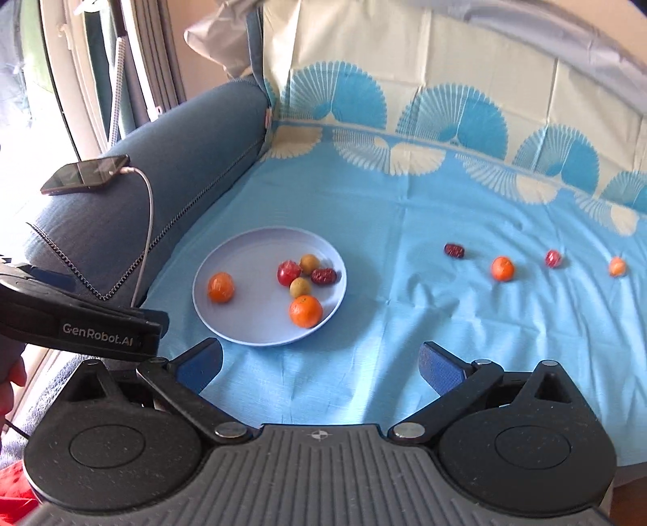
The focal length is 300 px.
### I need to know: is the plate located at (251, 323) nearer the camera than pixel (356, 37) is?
Yes.

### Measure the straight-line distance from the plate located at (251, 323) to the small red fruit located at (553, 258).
~19.1 in.

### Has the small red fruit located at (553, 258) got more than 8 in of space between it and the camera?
Yes.

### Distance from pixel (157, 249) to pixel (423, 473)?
~18.2 in.

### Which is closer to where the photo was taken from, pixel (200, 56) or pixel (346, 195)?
Pixel (346, 195).

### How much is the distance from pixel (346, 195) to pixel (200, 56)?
~33.2 in.

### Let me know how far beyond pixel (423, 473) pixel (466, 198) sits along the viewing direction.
~19.2 in.

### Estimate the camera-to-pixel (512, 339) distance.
~12.9 in.

